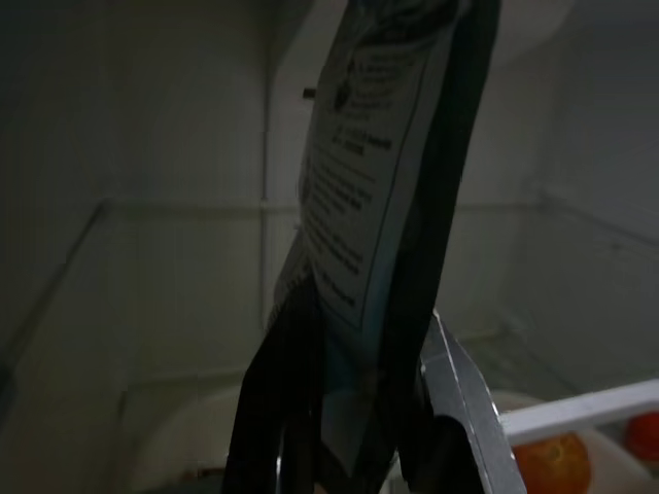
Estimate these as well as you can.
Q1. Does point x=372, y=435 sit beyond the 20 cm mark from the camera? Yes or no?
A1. No.

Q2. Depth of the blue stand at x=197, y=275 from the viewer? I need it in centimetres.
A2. I can't see the blue stand here.

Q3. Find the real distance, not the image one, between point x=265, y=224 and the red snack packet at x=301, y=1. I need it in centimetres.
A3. I don't see any red snack packet in this image.

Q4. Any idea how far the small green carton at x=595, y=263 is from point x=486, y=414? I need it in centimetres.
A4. There isn't a small green carton in this view.

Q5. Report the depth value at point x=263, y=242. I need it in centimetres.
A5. 38.5 cm.

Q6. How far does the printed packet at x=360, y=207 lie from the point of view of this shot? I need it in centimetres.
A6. 6.8 cm.

